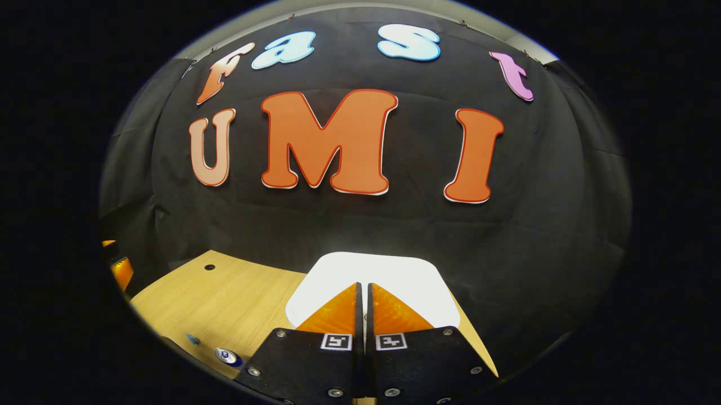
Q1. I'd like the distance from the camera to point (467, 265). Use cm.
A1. Roughly 50.5 cm.

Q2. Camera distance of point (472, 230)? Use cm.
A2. Roughly 47.4 cm.

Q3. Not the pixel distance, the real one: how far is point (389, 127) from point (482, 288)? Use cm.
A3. Roughly 64.8 cm.

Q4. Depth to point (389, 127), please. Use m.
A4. Roughly 0.409 m.

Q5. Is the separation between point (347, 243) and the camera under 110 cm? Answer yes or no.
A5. Yes.

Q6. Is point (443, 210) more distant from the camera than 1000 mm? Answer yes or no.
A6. No.

